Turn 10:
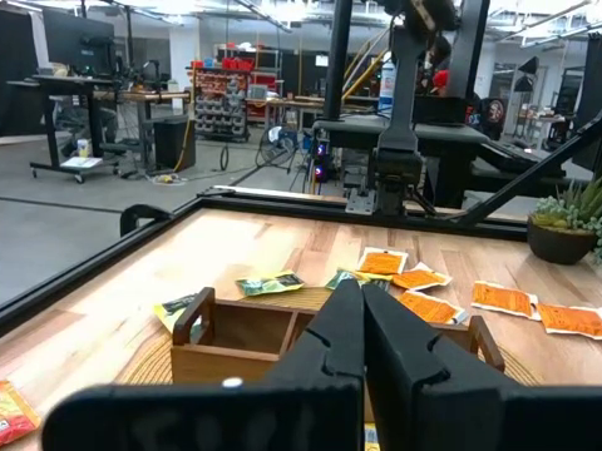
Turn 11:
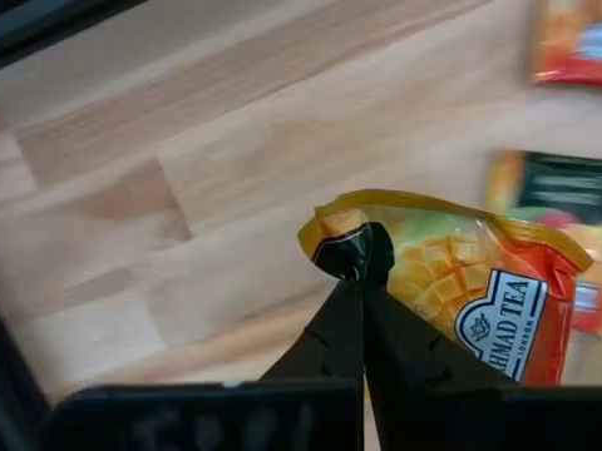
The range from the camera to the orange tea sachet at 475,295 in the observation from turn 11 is 9 cm.
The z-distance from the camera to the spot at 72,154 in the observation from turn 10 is 404 cm.
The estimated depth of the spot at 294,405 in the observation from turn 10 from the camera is 4 cm.
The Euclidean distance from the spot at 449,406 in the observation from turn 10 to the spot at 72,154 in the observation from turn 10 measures 461 cm.
